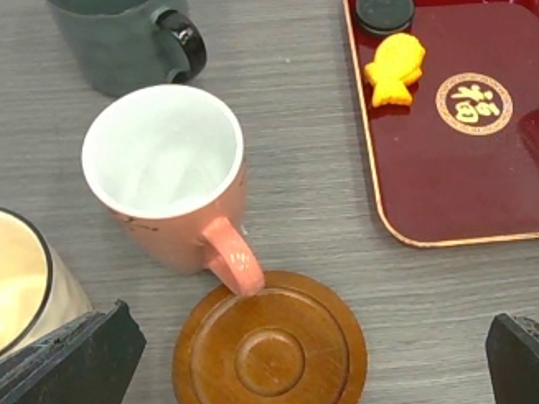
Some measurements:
Input: In the camera image, does the pink mug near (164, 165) fail to be on the gripper's left?
Output: No
Input: If I tell you to grab whichever is farther left in the image, which do you take, the pink mug or the black round sweet?
Output: The pink mug
Input: I want a half-size crop that includes the black round sweet. Which half do I discard, right or left?
Output: Left
